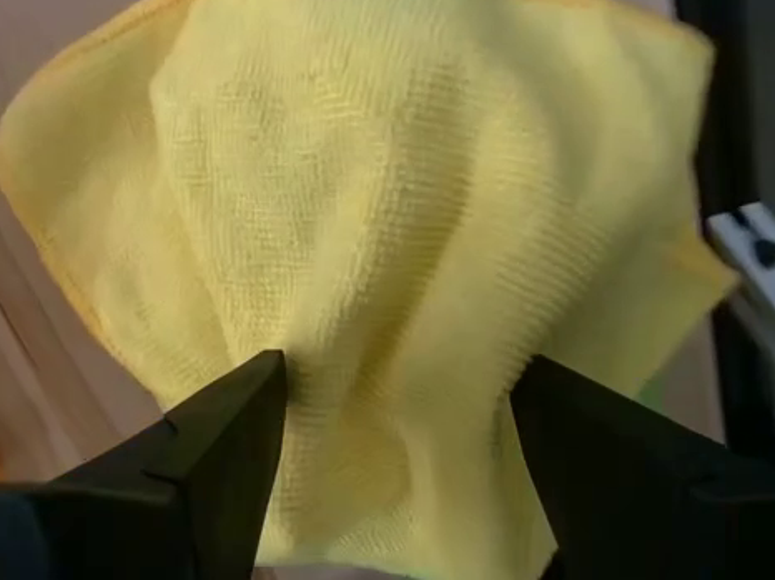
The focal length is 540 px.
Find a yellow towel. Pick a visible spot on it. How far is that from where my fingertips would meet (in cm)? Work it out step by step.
Where the fingertips would meet: pixel (406, 379), depth ≈ 11.0 cm
Yellow towel: pixel (346, 173), depth ≈ 10.4 cm
Forward = object depth - fingertip depth = 10.4 - 11.0 = -0.6 cm
Right of the fingertips ≈ -1.2 cm
Down from the fingertips ≈ -4.1 cm
Total distance = √(forward² + right² + down²) = √((-0.6)² + (-1.2)² + (-4.1)²) = 4.3 cm
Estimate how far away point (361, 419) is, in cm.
11.3
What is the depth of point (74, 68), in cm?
13.5
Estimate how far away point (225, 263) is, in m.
0.121
